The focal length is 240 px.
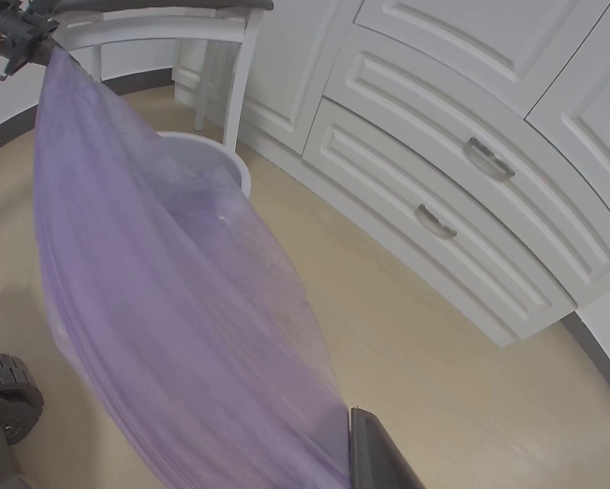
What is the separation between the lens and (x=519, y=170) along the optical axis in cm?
34.2

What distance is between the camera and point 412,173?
50.4cm

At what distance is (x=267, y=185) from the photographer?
702 mm

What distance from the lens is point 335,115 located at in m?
0.565

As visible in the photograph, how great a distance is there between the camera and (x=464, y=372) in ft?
1.422

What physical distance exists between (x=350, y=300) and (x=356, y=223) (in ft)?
0.847

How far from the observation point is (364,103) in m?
0.501

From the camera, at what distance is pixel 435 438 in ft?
1.041

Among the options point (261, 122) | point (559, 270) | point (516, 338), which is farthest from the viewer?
point (261, 122)

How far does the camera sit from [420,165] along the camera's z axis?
48.3 centimetres

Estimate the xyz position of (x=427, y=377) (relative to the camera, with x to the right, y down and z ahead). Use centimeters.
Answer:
(25.4, 27.4, 40.9)

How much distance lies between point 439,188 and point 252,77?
62.3cm

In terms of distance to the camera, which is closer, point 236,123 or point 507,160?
point 507,160

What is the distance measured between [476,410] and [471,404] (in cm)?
1.8

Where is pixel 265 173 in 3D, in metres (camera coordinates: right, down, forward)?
(-0.122, -0.217, 0.740)

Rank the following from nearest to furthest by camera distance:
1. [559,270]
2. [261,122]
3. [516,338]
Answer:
[559,270] < [516,338] < [261,122]

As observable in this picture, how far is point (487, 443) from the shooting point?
314 millimetres

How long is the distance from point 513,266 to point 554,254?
0.095 m

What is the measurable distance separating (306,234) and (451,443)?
57.6cm

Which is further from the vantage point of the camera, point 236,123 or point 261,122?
point 261,122

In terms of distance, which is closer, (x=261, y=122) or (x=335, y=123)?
(x=335, y=123)

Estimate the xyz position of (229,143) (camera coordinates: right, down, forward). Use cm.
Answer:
(-17.7, -23.4, 54.4)

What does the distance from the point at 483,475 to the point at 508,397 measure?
0.765 feet
